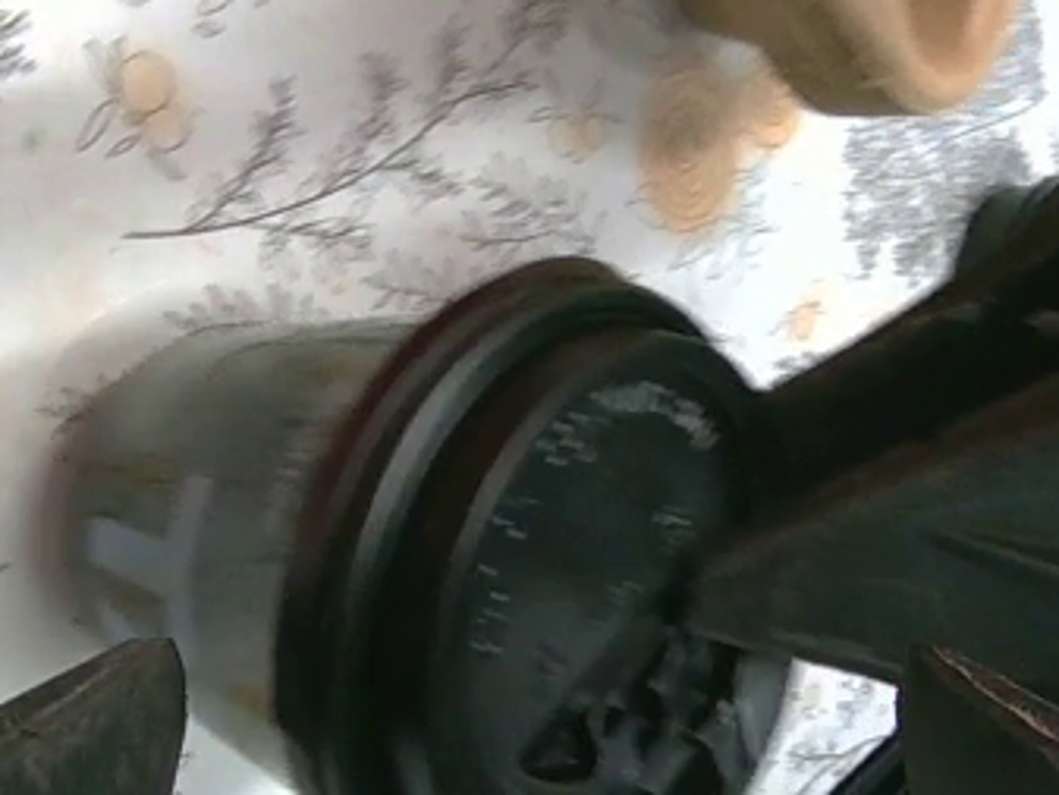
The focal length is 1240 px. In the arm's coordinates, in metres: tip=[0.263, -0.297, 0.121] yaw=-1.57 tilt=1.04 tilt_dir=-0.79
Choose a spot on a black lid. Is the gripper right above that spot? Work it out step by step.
Black lid: at (526, 749)
Spot straight below the gripper: (537, 671)
Error right in the picture: about -0.001 m
Error up in the picture: about -0.010 m
Picture right, in the arm's axes = (cos(yaw), sin(yaw)) = (cos(-1.57), sin(-1.57)) = (0.001, -1.000)
Picture up, in the arm's axes = (-sin(yaw), cos(yaw)) = (1.000, 0.001)
Move = error right * picture right + error up * picture up = -0.001 * (0.001, -1.000) + (-0.010) * (1.000, 0.001) = (-0.010, 0.001) m
Goal = tip + move = (0.263, -0.297) + (-0.010, 0.001) = (0.253, -0.296) m
Length of the move = sqrt((-0.010)^2 + 0.001^2) = 0.010 m
Lined up (within 0.02 m)? 0.010 < 0.02, so yes
